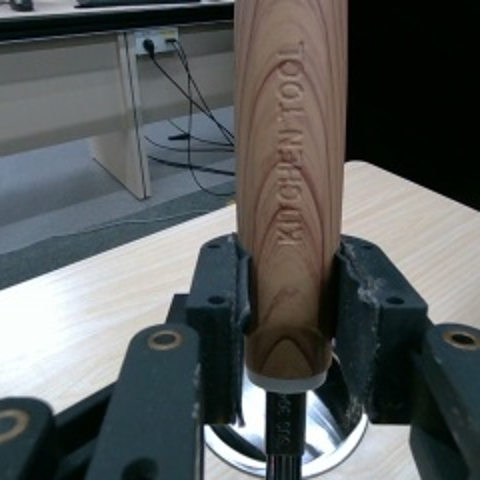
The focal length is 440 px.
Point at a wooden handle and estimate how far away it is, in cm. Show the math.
Pixel: (289, 181)
Endpoints: (238, 194), (340, 194)
Apparent size = 340 − 238 = 102 px
True size ≈ 2.3 cm
Distance from the camera = focal length × true size / apparent size = 440 × 2.3 / 102 = 9.9 cm
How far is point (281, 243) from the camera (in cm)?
9.6
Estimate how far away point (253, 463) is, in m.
0.31
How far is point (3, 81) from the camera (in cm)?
120.0
